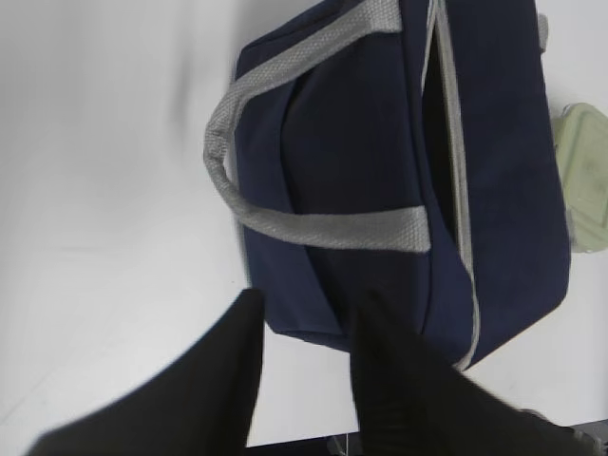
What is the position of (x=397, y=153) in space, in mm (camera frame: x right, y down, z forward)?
(42, -26, 210)

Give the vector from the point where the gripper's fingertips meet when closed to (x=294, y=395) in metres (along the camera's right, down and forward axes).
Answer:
(-0.011, 0.126, 0.294)

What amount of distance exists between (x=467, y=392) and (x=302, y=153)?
0.22 metres

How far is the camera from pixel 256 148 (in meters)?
0.34

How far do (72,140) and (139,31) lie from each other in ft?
0.34

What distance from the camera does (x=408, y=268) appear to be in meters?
0.20

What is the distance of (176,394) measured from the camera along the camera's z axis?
7.5 centimetres

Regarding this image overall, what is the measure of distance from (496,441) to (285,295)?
26.9 cm

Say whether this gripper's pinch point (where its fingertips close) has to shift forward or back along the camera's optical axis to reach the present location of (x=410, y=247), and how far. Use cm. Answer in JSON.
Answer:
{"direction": "forward", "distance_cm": 8.0}

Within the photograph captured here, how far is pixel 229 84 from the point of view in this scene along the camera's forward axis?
408 mm

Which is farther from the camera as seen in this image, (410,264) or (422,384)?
(410,264)

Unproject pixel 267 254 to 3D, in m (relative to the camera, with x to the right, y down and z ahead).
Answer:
(-0.026, 0.030, 0.335)

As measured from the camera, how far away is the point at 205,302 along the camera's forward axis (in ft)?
1.29

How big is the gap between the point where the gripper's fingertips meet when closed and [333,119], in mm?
157

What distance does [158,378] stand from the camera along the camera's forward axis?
0.267ft

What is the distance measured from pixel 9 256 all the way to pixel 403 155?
0.30m

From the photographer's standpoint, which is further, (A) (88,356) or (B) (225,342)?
(A) (88,356)

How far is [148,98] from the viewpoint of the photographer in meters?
0.39

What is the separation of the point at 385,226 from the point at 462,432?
0.492ft

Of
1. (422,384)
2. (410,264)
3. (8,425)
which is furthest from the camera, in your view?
(8,425)

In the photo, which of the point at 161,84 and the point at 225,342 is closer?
the point at 225,342

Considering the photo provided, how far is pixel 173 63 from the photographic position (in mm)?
394

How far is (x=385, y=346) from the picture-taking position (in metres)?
0.10

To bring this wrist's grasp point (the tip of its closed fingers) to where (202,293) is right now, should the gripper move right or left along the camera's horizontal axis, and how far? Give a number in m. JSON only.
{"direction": "left", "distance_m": 0.088}

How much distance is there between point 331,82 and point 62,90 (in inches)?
9.23

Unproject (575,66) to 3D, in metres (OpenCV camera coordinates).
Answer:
(0.304, -0.164, 0.529)

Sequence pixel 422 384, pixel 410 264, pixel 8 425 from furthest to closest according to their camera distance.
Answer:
pixel 8 425, pixel 410 264, pixel 422 384
